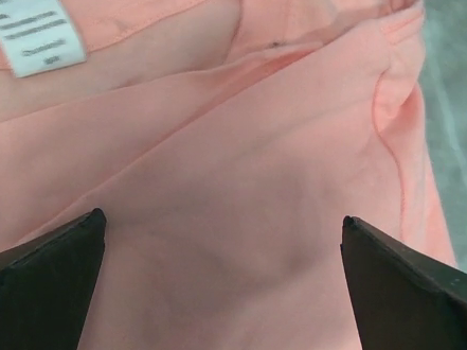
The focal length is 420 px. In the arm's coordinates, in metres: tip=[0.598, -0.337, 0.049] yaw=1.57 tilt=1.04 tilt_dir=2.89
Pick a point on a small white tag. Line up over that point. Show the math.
Small white tag: pixel (40, 41)
Where the gripper would land: (204, 223)
Offset right in the picture: about -0.064 m
Offset up in the picture: about 0.062 m
Picture right, in the arm's axes = (cos(yaw), sin(yaw)) = (cos(1.57), sin(1.57)) = (0.001, 1.000)
Picture up, in the arm's axes = (-sin(yaw), cos(yaw)) = (-1.000, 0.001)
Move = offset right * picture right + offset up * picture up = -0.064 * (0.001, 1.000) + 0.062 * (-1.000, 0.001) = (-0.062, -0.064) m
Target = tip + move = (0.598, -0.337) + (-0.062, -0.064) = (0.536, -0.401) m
Distance to move = sqrt((-0.062)^2 + (-0.064)^2) = 0.089 m
Lined up to begin with (within 0.02 m)? 0.089 >= 0.02, so no
